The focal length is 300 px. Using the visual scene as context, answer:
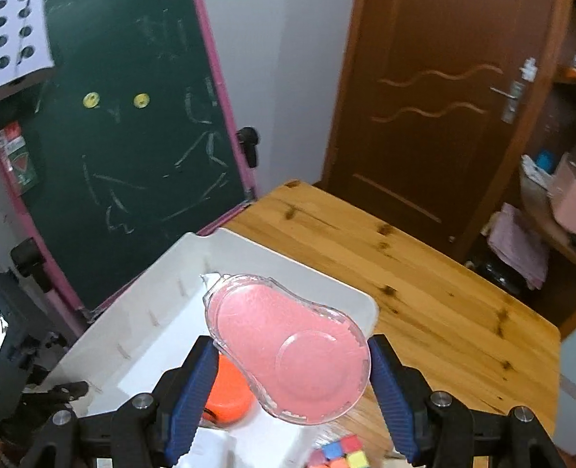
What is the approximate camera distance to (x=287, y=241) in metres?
0.494

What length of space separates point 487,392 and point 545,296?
0.760 metres

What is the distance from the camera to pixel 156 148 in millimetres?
550

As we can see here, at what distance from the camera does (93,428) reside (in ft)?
0.180

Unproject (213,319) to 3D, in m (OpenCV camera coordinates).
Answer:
(-0.029, 0.032, 0.108)

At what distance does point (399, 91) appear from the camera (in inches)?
47.28

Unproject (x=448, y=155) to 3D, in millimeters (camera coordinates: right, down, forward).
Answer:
(729, -375, 1196)

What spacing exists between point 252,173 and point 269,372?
696 mm

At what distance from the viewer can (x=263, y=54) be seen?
902mm

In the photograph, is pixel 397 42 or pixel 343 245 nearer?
pixel 343 245

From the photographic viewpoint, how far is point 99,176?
471 millimetres

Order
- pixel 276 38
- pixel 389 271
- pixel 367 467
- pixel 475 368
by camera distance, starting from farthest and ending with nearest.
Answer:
pixel 276 38
pixel 389 271
pixel 475 368
pixel 367 467

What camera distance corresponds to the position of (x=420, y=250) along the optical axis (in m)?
0.510

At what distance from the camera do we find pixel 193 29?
528mm

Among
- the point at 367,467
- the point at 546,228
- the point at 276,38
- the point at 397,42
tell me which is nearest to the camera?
the point at 367,467

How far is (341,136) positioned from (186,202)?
112.5 centimetres

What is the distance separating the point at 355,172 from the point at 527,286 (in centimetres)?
105.3

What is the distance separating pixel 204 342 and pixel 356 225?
47.1cm

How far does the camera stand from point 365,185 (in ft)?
5.222

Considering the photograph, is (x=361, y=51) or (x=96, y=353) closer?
(x=96, y=353)

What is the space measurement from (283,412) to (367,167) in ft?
5.090

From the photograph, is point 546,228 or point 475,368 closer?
point 475,368

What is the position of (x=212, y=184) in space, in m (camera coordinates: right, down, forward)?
(-0.176, -0.118, 0.676)
